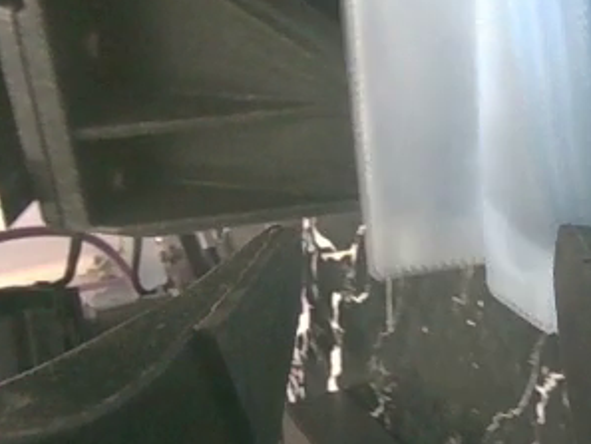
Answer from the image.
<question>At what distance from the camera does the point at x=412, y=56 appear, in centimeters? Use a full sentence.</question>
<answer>The point at x=412, y=56 is at a depth of 15cm.</answer>
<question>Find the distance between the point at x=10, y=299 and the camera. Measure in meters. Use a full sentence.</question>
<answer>The distance from the camera to the point at x=10, y=299 is 0.50m.</answer>
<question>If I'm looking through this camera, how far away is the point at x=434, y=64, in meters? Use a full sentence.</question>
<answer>The camera is separated from the point at x=434, y=64 by 0.15m.</answer>
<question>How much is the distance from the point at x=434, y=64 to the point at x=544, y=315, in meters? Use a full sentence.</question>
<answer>Measured in 3D, the distance from the point at x=434, y=64 to the point at x=544, y=315 is 0.05m.</answer>
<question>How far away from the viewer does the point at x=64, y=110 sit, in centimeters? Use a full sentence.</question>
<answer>Along the camera's viewing axis, the point at x=64, y=110 is 16cm out.</answer>
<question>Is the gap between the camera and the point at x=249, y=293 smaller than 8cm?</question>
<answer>No</answer>
